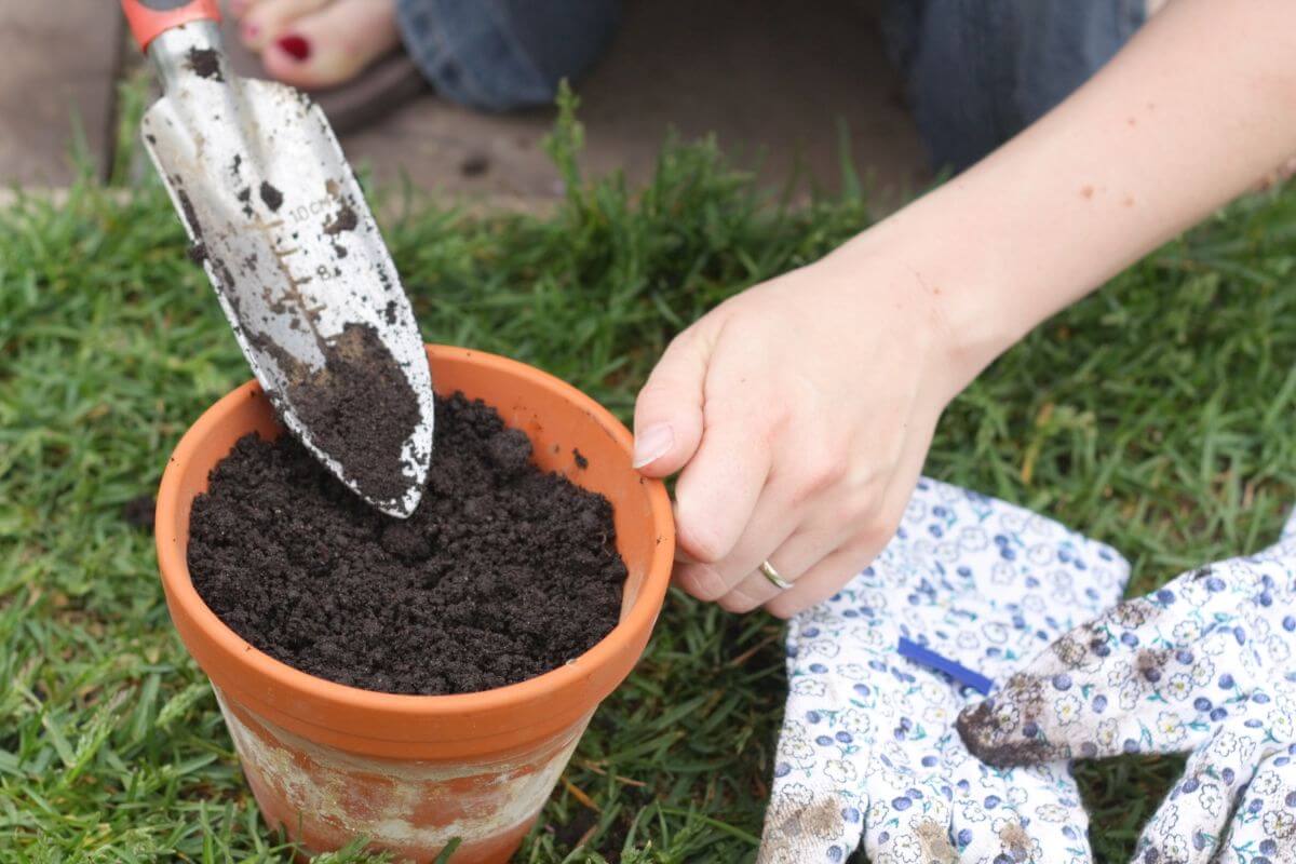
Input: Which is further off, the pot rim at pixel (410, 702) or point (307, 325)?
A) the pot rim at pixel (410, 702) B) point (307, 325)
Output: B) point (307, 325)
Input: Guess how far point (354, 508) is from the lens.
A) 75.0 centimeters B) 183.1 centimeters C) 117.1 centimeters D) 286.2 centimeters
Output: A) 75.0 centimeters
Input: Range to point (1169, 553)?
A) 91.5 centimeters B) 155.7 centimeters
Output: A) 91.5 centimeters
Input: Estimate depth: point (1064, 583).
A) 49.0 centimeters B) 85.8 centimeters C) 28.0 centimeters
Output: B) 85.8 centimeters
